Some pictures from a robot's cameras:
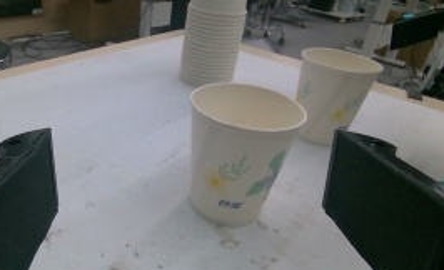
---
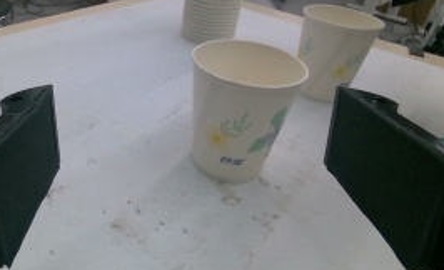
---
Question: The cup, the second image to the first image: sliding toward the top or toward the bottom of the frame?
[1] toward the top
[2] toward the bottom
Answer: 2

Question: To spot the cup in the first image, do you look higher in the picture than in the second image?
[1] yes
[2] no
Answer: 2

